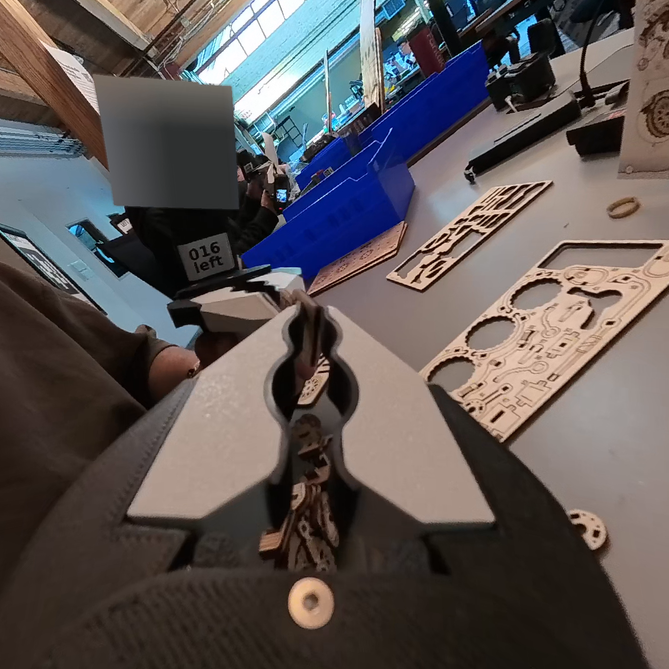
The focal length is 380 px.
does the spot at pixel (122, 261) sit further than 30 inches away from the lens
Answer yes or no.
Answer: yes
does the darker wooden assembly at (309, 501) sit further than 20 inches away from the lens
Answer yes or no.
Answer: no
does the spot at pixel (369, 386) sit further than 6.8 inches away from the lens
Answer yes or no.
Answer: no
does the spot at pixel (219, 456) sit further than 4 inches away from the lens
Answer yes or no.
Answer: no
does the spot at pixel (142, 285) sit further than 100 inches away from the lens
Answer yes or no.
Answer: yes
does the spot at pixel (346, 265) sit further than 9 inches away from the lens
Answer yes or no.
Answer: yes
